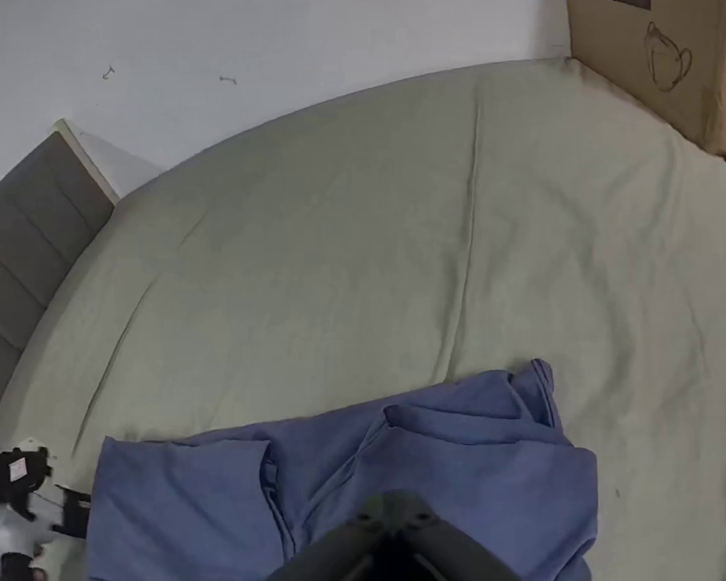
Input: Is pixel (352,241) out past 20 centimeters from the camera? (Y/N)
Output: Y
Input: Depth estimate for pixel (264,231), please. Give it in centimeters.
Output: 53.0 centimeters
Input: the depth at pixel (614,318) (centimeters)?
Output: 26.5 centimeters
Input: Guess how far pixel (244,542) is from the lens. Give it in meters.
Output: 0.219 meters
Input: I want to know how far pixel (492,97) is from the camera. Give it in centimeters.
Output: 65.0 centimeters
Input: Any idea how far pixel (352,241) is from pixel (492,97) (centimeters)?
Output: 47.0 centimeters
